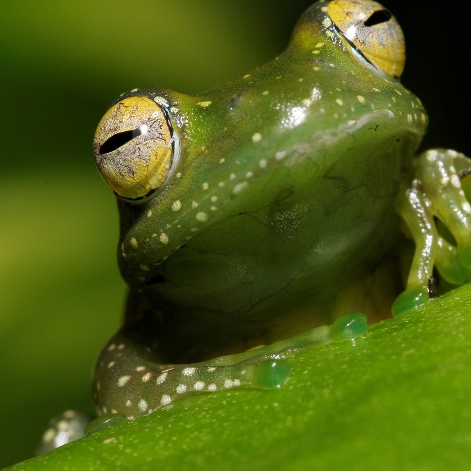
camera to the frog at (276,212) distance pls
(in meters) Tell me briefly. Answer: Along the camera's viewing axis, the frog at (276,212) is 0.032 meters out.
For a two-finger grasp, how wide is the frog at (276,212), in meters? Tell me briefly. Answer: From the image, the width of the frog at (276,212) is estimated at 0.011 meters.
